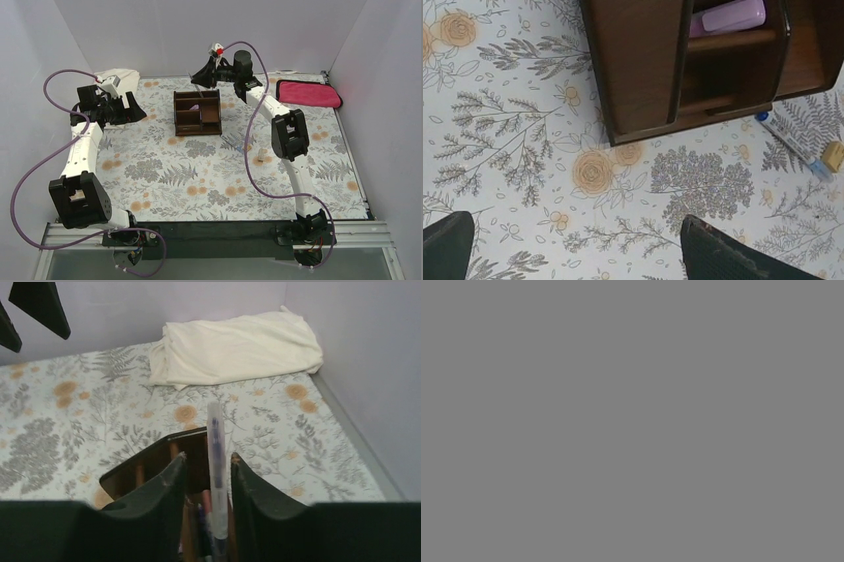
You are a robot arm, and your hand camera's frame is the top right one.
If you want to line up with the tan block at column 835, row 156, is it a left or a right move?

Right

how far do the fingers have to go forward to get to the tan block at column 835, row 156
Measure in centimeters.

23.8 cm

what sideways move puts the gripper in line with the blue-capped pen at column 794, row 144, in centimeters?

Right 24.0 cm

camera to the blue-capped pen at column 794, row 144 distance pls
Measure in centimeters.

44.7 cm

